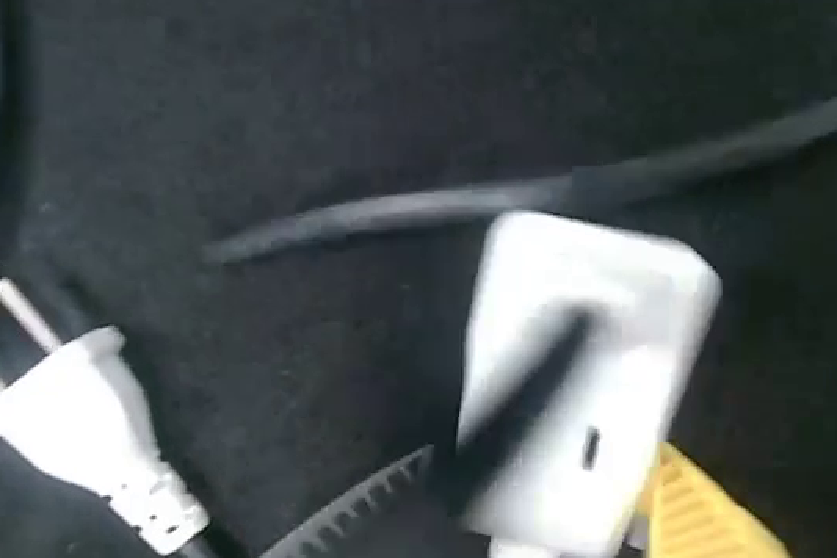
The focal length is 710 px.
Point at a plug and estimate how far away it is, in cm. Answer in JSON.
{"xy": [69, 398], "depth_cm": 11.4}
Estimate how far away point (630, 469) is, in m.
0.10
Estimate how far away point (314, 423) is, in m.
0.13
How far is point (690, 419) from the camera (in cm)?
12.1
